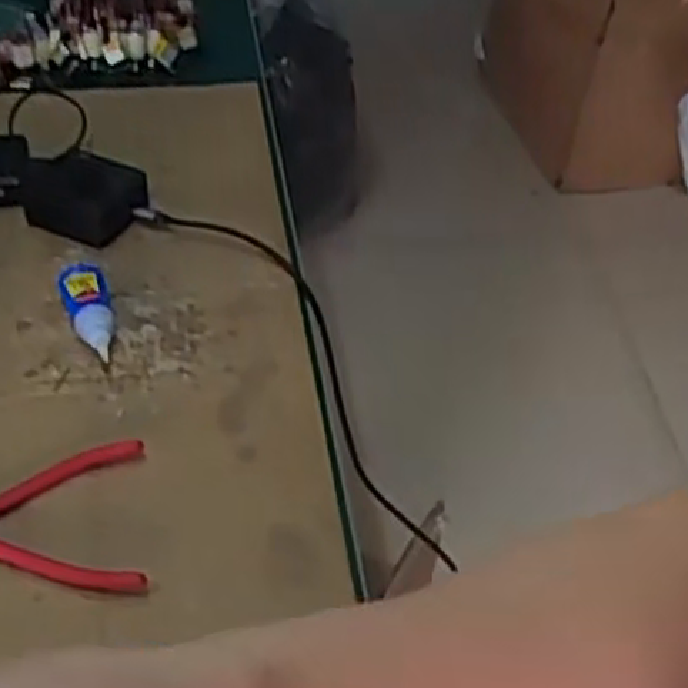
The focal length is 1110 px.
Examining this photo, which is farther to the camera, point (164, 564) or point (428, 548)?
point (428, 548)

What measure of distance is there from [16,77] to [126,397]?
0.605 metres

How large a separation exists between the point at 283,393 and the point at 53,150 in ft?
1.429

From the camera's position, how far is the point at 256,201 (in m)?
1.013

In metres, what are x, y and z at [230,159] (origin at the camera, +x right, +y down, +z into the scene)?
(-0.109, -0.175, 1.075)

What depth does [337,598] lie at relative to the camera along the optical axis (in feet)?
2.276

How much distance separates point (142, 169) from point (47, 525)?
0.431m

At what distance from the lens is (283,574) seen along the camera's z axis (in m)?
0.696

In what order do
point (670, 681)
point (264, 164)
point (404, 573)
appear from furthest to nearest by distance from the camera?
point (264, 164) > point (404, 573) > point (670, 681)

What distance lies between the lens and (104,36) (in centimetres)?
127.3

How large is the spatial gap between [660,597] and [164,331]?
0.590 m

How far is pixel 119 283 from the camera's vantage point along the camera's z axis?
925mm

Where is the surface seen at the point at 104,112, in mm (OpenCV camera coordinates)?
(-234, -225, 1099)

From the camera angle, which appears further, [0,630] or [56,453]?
[56,453]

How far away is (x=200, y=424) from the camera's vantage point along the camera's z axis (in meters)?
0.788

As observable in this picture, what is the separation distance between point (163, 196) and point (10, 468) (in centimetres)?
35.3

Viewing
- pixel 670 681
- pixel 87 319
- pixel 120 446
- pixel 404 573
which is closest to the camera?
pixel 670 681

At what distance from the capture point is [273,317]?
877 mm

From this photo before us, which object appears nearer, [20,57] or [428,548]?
[428,548]

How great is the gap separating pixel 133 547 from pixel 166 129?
51.4 centimetres

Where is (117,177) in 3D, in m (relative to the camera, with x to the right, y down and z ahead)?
(-0.203, -0.148, 1.004)

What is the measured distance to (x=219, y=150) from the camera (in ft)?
3.545

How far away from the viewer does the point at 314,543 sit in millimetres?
714
